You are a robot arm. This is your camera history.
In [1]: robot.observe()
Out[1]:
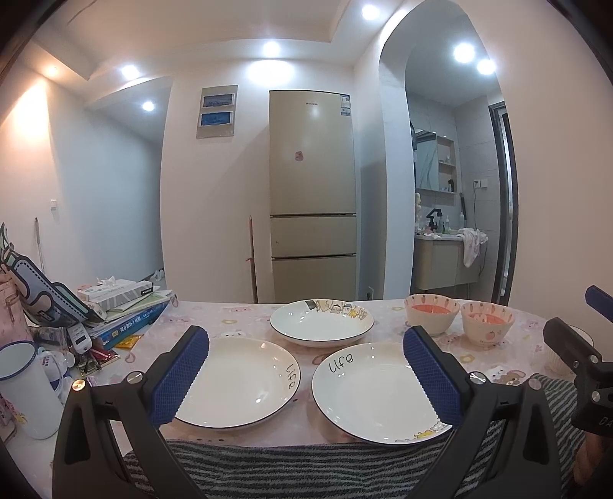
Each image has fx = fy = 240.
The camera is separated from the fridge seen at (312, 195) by 1.33 meters.
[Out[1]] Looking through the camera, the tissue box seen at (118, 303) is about 0.40 meters away.
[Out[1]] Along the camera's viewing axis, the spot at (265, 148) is 1.70 meters out.
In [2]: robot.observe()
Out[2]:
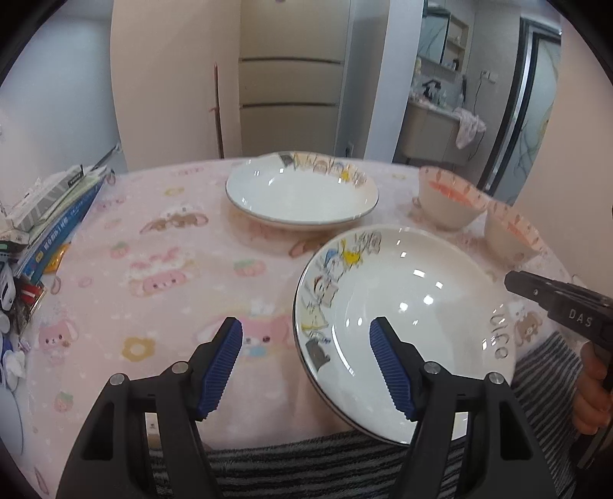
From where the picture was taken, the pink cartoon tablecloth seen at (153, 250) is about 0.24 meters away.
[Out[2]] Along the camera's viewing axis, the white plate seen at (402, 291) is 0.21 meters out.
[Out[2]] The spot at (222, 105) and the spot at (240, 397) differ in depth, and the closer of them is the spot at (240, 397).
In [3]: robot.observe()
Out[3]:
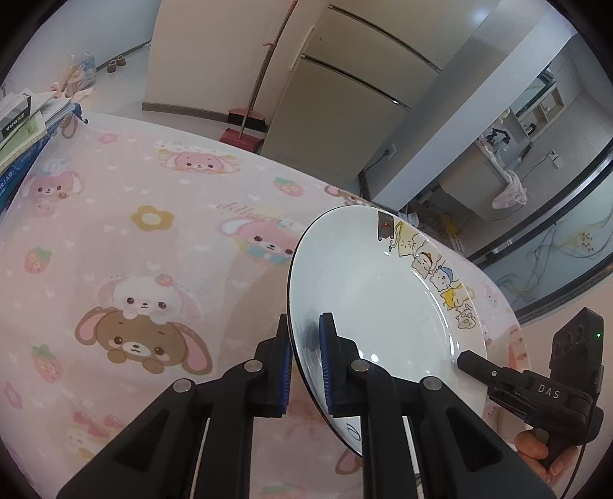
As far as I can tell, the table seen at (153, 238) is 0.14 meters from the camera.
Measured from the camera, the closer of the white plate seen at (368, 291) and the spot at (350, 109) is the white plate seen at (368, 291).
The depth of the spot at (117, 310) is 0.11 meters.
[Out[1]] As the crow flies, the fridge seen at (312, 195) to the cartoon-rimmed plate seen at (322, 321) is 0.96 meters.
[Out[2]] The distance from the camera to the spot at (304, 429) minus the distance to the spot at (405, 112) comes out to -1.15 meters.
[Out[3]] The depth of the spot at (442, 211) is 2.07 meters.
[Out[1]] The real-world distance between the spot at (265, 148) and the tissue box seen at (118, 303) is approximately 1.62 meters.
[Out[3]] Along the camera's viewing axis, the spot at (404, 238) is 0.20 meters out.
